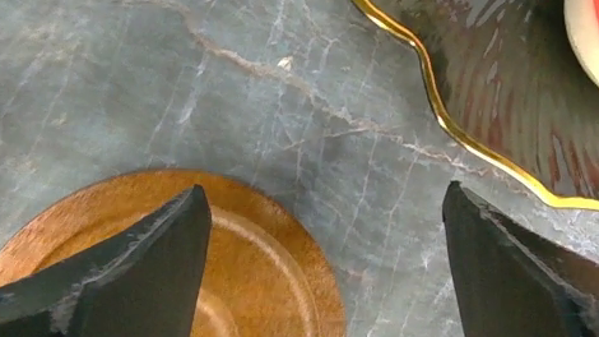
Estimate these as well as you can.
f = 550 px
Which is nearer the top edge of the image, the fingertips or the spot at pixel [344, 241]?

The fingertips are closer to the top edge than the spot at pixel [344, 241].

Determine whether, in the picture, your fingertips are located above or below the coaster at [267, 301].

In the picture, the fingertips are above the coaster at [267, 301].

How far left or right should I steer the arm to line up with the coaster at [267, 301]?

It's 0.7 in left.

